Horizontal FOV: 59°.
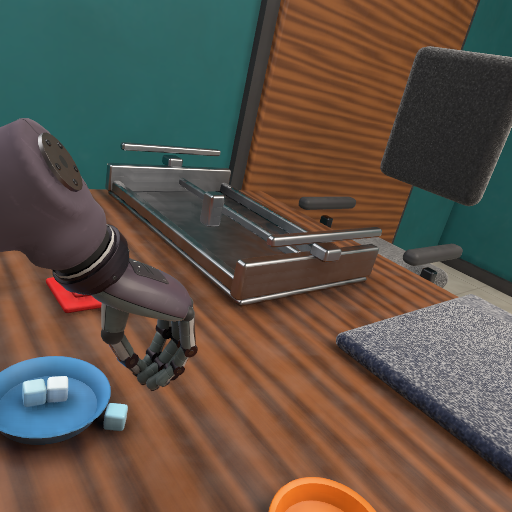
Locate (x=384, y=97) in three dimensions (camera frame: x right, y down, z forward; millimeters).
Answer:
(718, -886, 2535)

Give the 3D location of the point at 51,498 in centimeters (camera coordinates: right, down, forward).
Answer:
(-20.2, 23.9, 44.7)

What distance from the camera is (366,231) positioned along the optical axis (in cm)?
100.0

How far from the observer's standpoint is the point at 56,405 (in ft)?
1.811

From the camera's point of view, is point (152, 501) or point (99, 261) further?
point (152, 501)

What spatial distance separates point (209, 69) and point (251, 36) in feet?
0.805

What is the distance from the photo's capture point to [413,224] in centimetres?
350.0

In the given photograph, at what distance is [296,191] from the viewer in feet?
7.957

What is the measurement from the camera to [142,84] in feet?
5.736

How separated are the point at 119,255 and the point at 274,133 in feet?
6.196

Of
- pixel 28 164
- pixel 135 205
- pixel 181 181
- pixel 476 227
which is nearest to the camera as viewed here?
pixel 28 164

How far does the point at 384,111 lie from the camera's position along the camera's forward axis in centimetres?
258.7

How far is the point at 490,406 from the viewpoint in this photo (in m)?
0.696

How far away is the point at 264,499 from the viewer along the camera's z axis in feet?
1.634

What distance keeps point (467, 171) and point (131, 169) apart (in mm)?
1258

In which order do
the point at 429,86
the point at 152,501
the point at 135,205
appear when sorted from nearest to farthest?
1. the point at 152,501
2. the point at 135,205
3. the point at 429,86

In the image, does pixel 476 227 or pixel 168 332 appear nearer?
pixel 168 332

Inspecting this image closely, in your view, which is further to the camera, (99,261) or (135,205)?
(135,205)

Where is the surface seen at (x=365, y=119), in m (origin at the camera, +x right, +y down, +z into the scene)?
(0.608, -0.757, 2.516)

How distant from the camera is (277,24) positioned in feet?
6.368

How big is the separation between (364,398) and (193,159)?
1.551m

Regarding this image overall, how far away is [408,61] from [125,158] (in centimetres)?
169.0

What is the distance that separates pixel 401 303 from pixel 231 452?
0.640 m
